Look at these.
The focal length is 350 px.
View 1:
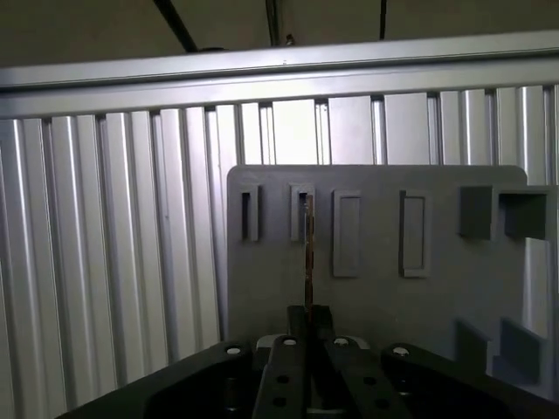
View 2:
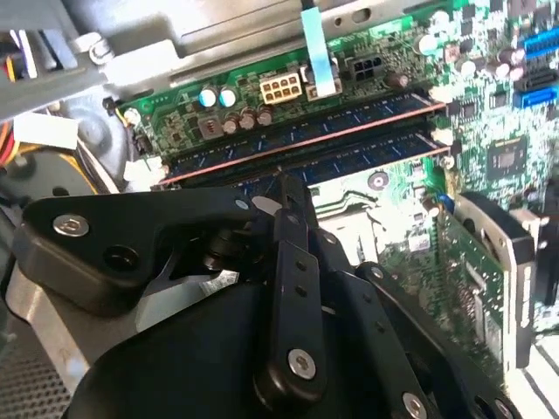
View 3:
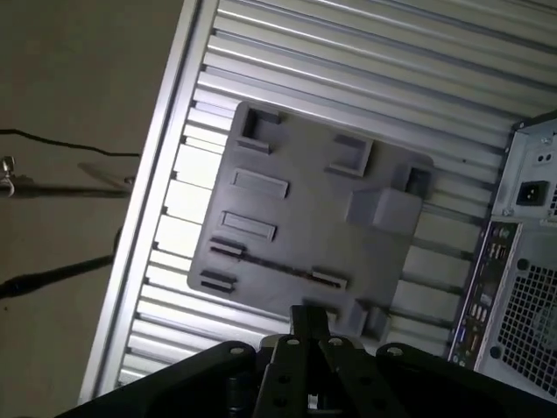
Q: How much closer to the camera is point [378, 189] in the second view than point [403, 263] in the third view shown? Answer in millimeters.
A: 167
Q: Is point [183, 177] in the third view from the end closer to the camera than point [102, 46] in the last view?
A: yes
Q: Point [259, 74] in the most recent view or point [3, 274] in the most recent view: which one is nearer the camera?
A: point [259, 74] in the most recent view
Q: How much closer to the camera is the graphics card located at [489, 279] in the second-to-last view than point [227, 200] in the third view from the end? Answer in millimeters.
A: 81
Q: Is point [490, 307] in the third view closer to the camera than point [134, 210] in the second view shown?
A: no
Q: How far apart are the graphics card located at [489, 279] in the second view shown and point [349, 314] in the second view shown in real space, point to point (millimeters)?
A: 109
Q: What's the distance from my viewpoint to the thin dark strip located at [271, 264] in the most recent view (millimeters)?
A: 364
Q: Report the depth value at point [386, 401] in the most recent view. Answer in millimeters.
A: 77
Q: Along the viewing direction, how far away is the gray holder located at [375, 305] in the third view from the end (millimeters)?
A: 240
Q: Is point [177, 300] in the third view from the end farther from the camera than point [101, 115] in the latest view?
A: no
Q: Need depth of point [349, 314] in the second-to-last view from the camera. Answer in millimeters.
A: 85
